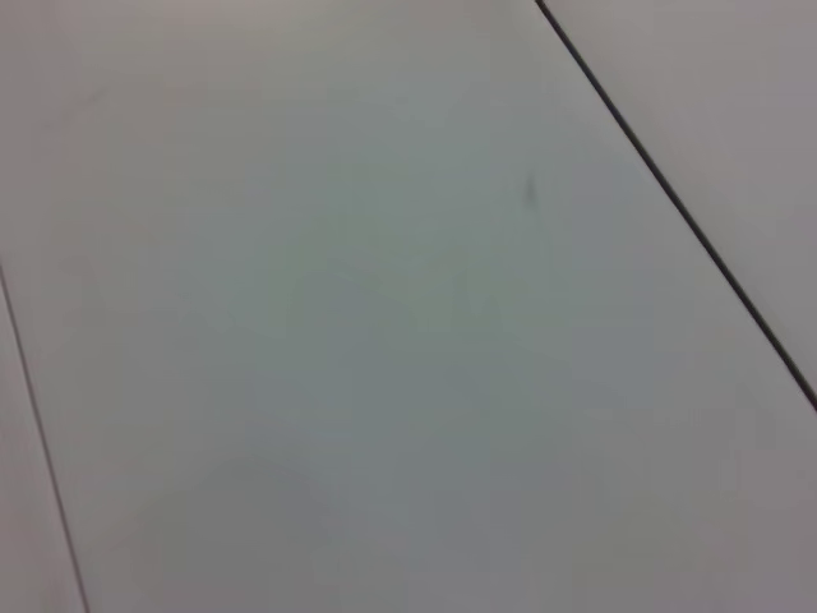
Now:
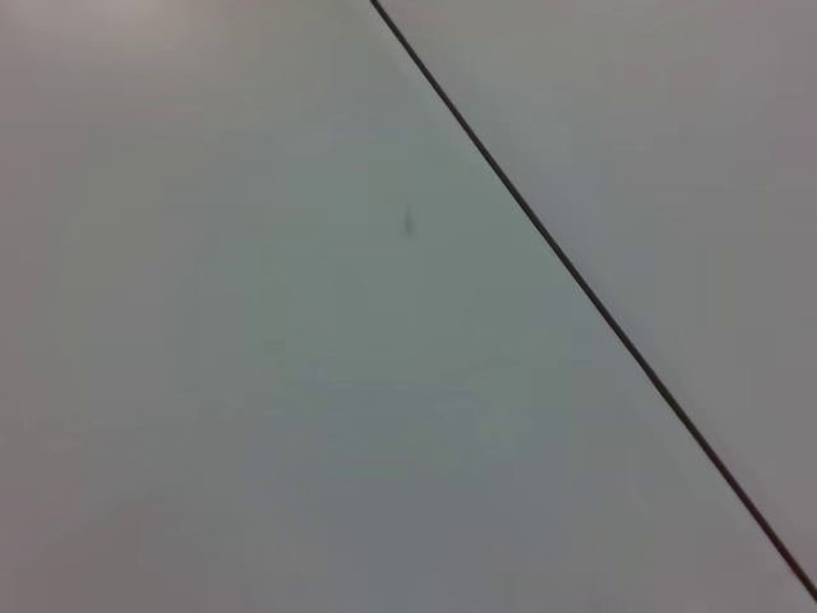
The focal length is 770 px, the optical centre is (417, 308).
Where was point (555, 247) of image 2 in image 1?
[689, 229]
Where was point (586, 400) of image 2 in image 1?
[715, 397]
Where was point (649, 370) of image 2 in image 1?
[788, 370]
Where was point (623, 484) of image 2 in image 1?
[751, 491]
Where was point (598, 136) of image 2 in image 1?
[745, 109]
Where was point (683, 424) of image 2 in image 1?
out of view
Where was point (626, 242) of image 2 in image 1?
[771, 227]
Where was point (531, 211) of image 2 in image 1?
[664, 189]
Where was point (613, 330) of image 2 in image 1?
[750, 323]
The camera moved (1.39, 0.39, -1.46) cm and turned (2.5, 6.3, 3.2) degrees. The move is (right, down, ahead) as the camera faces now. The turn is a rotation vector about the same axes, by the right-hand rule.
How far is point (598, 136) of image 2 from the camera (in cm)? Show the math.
Match in image 1: (745, 109)
Lens distortion: small
Without the rotation = (745, 109) rotated by (-2.5, -6.3, -3.2) degrees = (636, 137)
Shift in x = 636 - 598 = 38 px
Pixels from centre = 636 - 417 = 219 px
Depth = (focal length · move right - pixels from centre · move ahead) / shift = (770 · 1.39 - 219 · (-1.46)) / 38 = (1070.3 - (-319.74)) / 38 = 1390.04 / 38 = 36.6 cm
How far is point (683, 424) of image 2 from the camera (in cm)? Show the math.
Match in image 1: out of view, so can't triangulate
Depth by eye ≈ 34.0 cm
